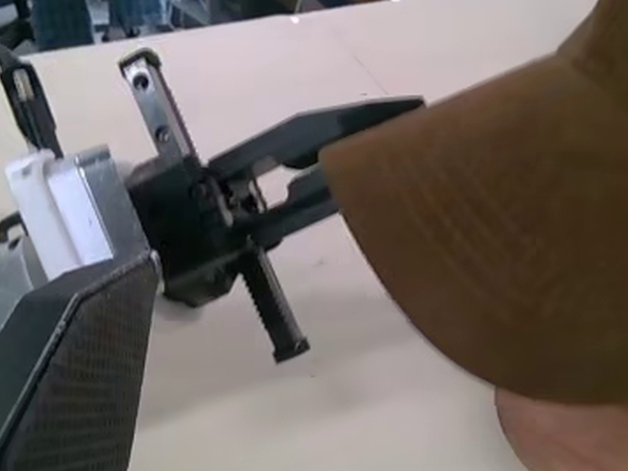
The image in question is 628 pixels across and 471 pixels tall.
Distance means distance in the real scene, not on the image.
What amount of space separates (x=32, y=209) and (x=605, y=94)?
201 millimetres

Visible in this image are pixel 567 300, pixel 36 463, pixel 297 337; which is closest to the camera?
pixel 36 463

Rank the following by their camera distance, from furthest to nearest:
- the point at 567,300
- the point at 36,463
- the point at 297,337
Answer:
the point at 297,337, the point at 567,300, the point at 36,463

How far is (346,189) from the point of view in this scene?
0.769ft

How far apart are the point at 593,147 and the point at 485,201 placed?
0.038 m

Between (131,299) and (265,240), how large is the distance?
18.0 cm

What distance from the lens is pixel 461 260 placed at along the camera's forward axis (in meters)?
0.222

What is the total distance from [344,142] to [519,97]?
0.061 metres

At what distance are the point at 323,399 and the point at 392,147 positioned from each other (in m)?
0.166

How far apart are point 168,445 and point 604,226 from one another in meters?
0.227

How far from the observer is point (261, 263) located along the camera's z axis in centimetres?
27.4

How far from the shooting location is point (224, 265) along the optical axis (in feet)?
0.893

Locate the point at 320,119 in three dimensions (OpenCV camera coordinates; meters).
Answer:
(0.002, -0.044, 0.261)

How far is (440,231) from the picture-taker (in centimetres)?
22.6

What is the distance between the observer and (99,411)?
0.078 metres

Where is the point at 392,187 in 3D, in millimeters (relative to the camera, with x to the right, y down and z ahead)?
(26, -16, 233)

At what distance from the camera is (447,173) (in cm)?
23.2

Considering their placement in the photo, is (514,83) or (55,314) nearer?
(55,314)

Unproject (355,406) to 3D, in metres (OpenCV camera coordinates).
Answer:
(0.021, 0.087, 0.355)

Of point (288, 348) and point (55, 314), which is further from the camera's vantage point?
point (288, 348)

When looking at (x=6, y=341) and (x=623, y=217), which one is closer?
(x=6, y=341)

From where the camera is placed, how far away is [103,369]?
79mm

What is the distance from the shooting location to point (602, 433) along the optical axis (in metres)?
0.332
